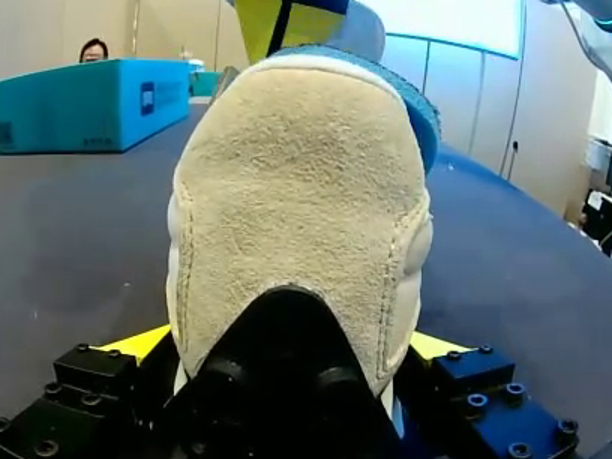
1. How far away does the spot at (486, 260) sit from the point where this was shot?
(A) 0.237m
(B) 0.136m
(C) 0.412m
A
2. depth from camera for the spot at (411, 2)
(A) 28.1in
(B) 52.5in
B
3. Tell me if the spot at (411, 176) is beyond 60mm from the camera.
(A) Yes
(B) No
A
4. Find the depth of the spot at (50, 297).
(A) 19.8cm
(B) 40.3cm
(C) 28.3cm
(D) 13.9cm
D
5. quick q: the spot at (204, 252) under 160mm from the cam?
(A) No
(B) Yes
B
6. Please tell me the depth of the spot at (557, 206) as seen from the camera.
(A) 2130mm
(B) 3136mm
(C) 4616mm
A
